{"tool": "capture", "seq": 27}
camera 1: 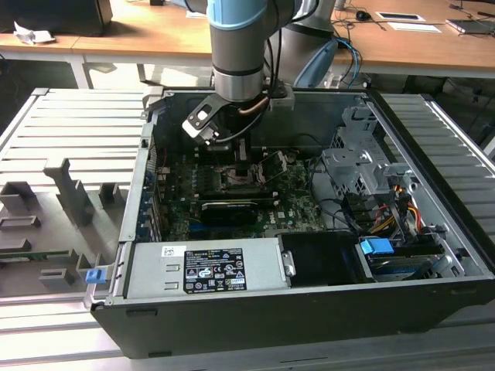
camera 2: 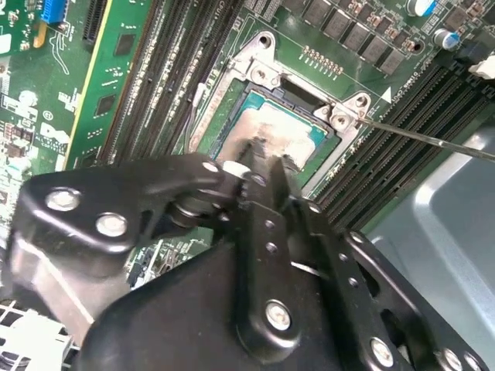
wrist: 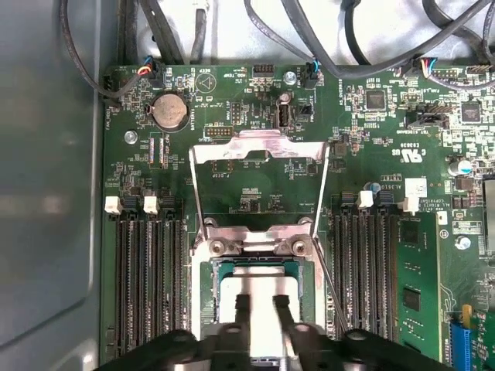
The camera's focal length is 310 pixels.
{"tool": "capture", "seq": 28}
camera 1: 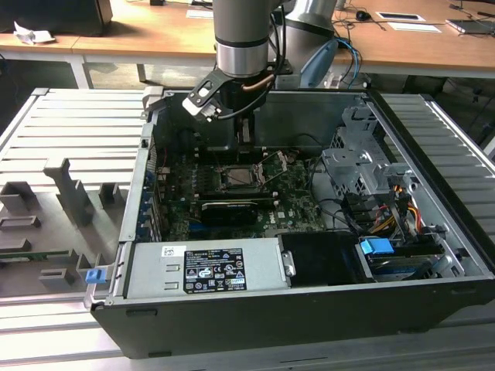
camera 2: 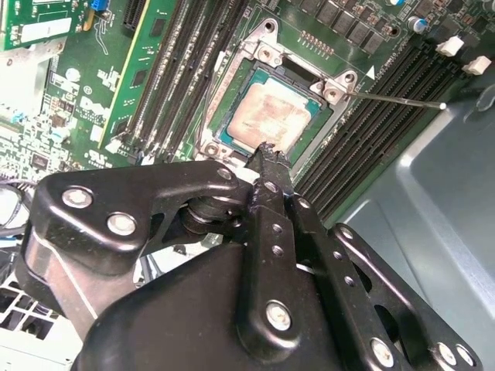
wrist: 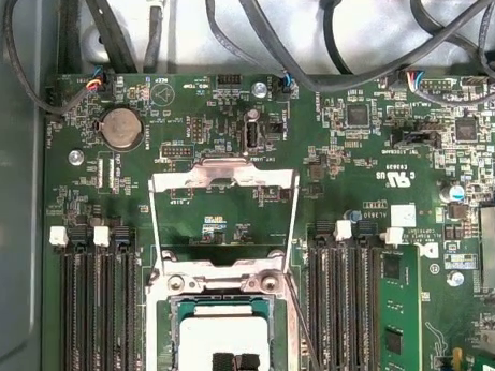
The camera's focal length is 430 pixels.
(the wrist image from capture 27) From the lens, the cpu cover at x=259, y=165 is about 18.1 cm away.
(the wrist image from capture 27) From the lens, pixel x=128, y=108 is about 18.2 cm away.
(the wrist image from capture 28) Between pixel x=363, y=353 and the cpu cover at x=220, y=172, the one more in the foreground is the cpu cover at x=220, y=172.
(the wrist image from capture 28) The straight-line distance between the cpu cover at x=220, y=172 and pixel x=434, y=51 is 15.9 cm.
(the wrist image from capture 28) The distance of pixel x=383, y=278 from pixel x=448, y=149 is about 7.9 cm.
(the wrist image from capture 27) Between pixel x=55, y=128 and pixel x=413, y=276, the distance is 19.0 cm.
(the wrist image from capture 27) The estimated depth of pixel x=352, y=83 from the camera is 18.5 cm.
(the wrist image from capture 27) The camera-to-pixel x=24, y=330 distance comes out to 11.8 cm.
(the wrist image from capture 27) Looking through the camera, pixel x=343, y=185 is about 18.1 cm away.
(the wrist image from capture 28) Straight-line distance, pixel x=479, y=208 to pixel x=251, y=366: 15.7 cm.
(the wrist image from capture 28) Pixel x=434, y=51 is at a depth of 25.3 cm.
